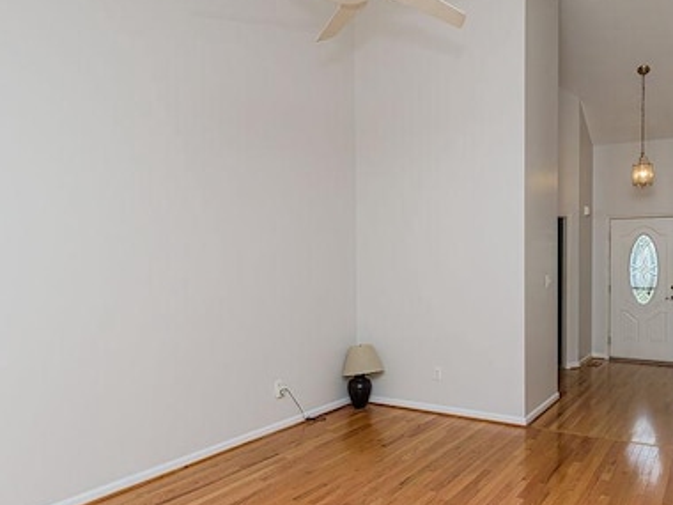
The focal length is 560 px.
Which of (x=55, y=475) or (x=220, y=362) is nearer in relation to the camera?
(x=55, y=475)

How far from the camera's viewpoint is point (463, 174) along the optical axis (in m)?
4.89

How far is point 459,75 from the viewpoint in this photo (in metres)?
4.90

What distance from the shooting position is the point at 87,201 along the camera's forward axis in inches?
140

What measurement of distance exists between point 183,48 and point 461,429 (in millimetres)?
3577

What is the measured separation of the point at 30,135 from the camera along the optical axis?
3.31 metres

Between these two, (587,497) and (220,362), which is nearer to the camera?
(587,497)

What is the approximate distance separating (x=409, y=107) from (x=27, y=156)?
3.15 meters

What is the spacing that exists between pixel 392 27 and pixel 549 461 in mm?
4044

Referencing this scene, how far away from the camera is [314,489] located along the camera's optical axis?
351 cm

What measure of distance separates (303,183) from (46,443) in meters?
2.70

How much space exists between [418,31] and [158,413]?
3.87 meters

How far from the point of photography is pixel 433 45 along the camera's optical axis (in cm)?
508

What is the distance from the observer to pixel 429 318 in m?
5.16

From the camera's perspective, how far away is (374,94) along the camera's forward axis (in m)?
5.47

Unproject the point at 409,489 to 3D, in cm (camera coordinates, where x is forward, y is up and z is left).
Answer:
(342, -147, -46)

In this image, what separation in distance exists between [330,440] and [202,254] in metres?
1.73

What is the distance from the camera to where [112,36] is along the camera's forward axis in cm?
369

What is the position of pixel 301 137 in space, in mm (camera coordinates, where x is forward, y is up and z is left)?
(4999, 993, 270)

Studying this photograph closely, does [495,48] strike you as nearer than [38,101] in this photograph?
No

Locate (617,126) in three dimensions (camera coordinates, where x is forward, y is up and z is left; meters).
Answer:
(7.43, 1.76, -3.93)

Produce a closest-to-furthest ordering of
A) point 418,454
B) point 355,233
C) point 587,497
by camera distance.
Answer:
point 587,497
point 418,454
point 355,233

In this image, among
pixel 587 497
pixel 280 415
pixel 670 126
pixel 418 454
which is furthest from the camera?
pixel 670 126
